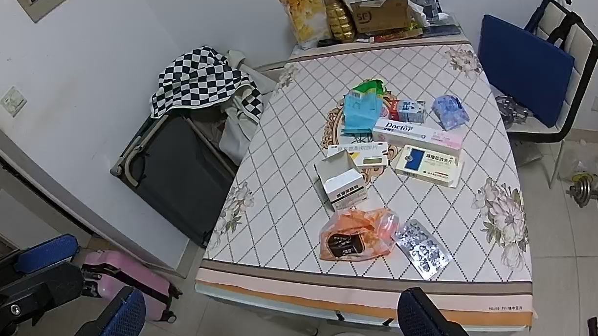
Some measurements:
<question>What sign is the pink suitcase at x=126, y=276's horizontal offset from centre if leftward counts as positive, positive or negative?</question>
<answer>positive</answer>
<question>If the silver blister pack were slid straight up to the top edge of the photo, would it still be in the left half?</question>
<answer>no</answer>
